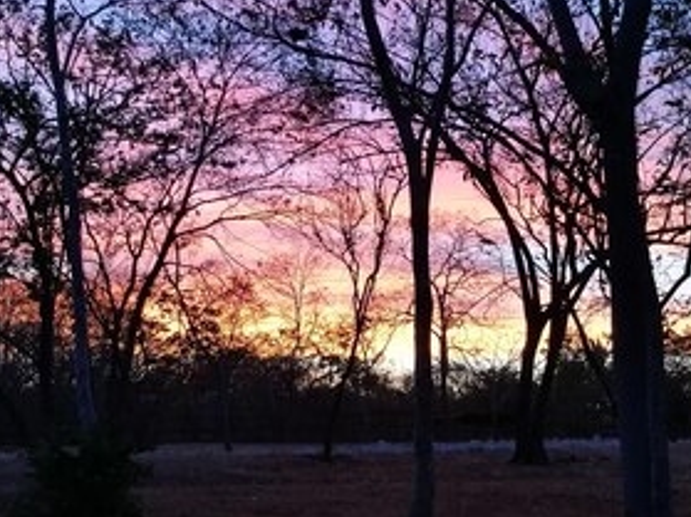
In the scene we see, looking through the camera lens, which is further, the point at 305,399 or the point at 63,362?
the point at 305,399

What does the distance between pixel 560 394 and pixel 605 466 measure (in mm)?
34372

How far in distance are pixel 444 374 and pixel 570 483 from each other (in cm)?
3821

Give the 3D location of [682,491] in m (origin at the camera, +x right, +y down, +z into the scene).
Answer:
(5.02, 3.47, 20.61)

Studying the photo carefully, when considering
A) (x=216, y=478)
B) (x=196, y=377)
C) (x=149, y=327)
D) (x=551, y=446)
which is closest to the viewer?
(x=216, y=478)

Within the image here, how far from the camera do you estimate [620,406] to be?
494 inches

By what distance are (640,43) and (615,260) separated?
1940 mm

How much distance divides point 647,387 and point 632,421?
0.34 metres

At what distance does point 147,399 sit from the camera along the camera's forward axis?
45136 mm

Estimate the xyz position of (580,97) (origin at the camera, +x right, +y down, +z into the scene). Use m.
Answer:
(2.09, -1.43, 12.10)

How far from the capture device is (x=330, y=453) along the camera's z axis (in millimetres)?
31696

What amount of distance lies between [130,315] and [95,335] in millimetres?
6198

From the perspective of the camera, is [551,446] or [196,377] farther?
[196,377]

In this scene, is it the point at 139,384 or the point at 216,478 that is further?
the point at 139,384

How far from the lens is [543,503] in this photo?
18264 millimetres

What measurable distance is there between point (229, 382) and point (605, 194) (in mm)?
38650

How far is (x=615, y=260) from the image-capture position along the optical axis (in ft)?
40.2

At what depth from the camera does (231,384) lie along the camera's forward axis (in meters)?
53.9

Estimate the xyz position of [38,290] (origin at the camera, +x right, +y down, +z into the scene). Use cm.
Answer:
(-582, 61, 2573)

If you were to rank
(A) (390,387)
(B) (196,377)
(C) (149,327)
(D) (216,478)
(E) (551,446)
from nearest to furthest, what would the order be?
(D) (216,478) < (C) (149,327) < (E) (551,446) < (B) (196,377) < (A) (390,387)

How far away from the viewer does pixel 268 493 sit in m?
19.6

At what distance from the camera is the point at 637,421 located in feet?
40.5

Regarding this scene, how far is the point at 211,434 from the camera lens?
52160 millimetres
